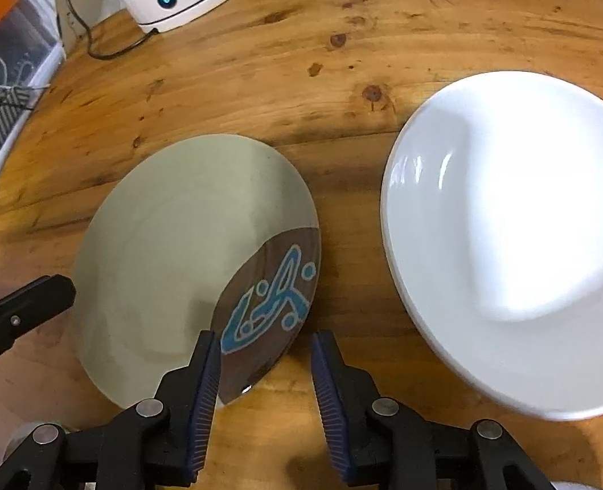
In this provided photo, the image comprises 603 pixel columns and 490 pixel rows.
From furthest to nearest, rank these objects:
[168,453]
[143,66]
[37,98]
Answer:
[37,98], [143,66], [168,453]

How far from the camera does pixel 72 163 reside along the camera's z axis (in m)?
0.26

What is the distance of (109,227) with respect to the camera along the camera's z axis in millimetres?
188

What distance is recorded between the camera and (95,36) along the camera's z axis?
0.40 metres

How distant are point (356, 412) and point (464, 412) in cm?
7.1

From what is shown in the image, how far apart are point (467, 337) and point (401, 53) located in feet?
0.63

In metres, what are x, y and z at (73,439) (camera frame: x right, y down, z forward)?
(-0.052, 0.046, 0.059)

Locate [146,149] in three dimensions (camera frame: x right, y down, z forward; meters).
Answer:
(-0.111, -0.070, 0.230)

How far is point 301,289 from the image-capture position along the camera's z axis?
0.447 feet

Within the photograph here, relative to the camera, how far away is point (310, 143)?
189mm

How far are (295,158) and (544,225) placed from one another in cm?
12.9

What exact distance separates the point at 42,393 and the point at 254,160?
20.9cm

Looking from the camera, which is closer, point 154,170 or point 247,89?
point 154,170

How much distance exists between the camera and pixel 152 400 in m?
0.07

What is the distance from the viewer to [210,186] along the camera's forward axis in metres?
0.18

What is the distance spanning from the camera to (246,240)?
0.16 m

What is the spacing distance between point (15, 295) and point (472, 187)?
20.4cm

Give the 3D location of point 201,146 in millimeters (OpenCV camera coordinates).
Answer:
(-55, -56, 185)

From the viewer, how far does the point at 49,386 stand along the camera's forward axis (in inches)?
6.92

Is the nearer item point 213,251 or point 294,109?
point 213,251

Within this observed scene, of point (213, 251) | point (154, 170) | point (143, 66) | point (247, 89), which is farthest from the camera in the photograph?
point (143, 66)

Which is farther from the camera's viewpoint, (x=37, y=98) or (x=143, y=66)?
(x=37, y=98)

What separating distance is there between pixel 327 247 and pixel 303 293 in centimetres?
3.4
